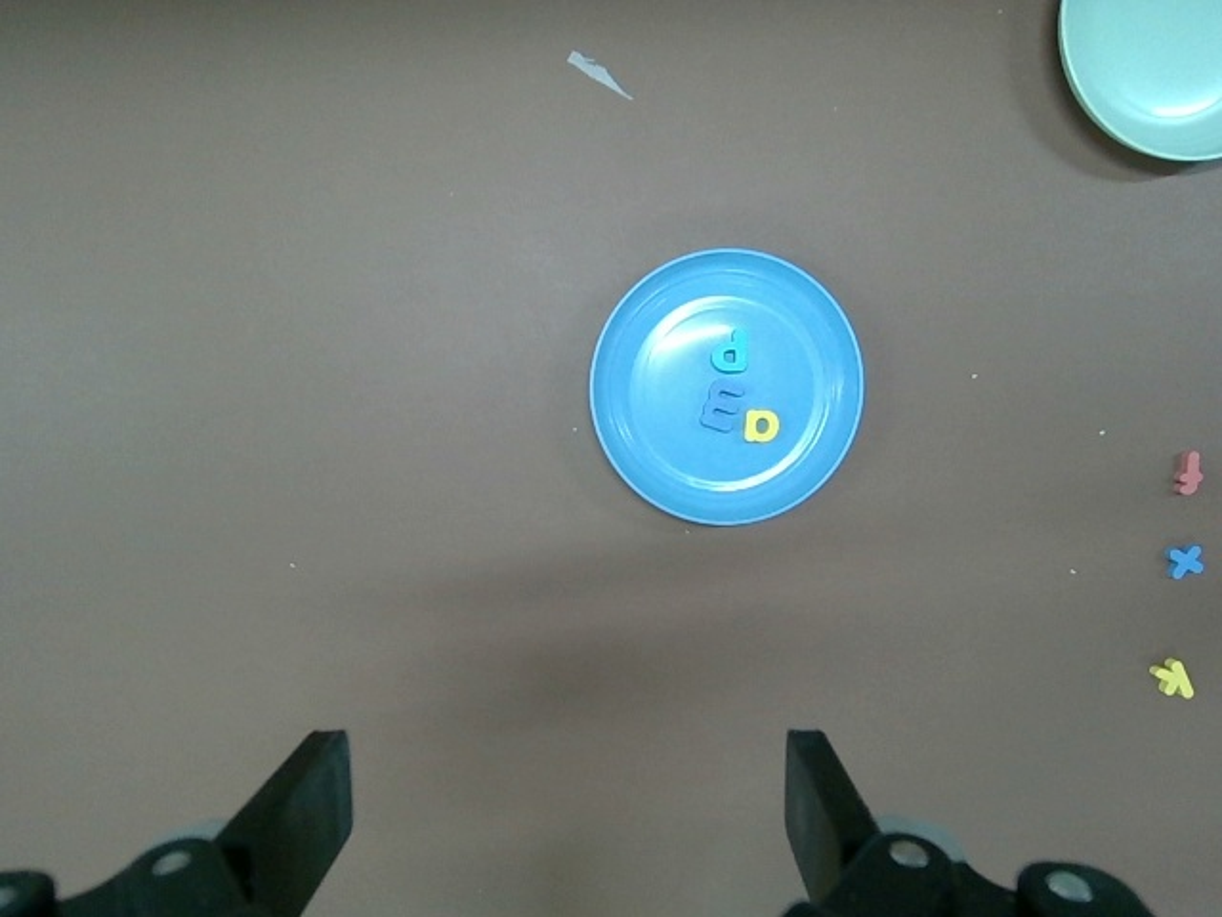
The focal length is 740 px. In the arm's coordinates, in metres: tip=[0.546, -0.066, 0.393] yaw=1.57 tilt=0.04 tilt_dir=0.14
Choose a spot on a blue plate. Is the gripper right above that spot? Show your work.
Blue plate: at (728, 377)
Going straight down, the gripper lands at: (600, 482)
Gap right in the picture ≈ 0.096 m
Gap up in the picture ≈ 0.077 m
Picture right, in the arm's axes = (cos(yaw), sin(yaw)) = (cos(1.57), sin(1.57)) = (0.001, 1.000)
Picture up, in the arm's axes = (-sin(yaw), cos(yaw)) = (-1.000, 0.001)
Move = gap right × picture right + gap up × picture up = 0.096 × (0.001, 1.000) + 0.077 × (-1.000, 0.001) = (-0.077, 0.096) m
Target = tip + move = (0.546, -0.066) + (-0.077, 0.096) = (0.469, 0.030) m
Length of the move = √((-0.077)² + 0.096²) = 0.123 m
Lined up (within 0.02 m)? 0.123 ≥ 0.02, so no
